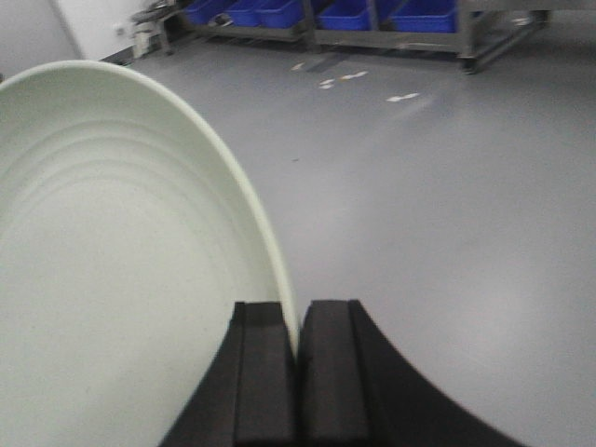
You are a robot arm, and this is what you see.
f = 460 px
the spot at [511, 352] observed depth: 1153 mm
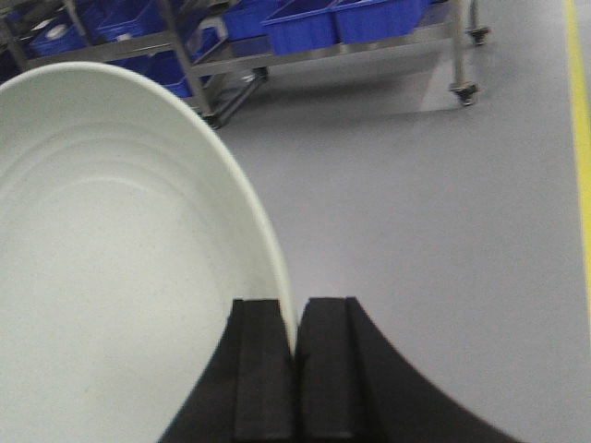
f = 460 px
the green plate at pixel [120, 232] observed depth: 173 mm
